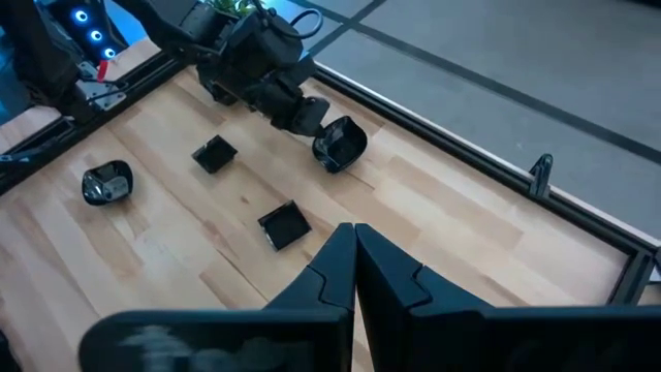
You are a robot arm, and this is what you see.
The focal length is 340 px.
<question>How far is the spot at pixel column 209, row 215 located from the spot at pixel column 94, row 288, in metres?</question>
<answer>about 0.19 m</answer>
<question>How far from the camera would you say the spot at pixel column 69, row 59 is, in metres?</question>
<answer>about 0.58 m</answer>
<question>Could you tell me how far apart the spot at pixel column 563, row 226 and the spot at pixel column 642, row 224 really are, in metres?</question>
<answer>about 1.21 m</answer>
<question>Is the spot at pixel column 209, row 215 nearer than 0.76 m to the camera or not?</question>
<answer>yes</answer>
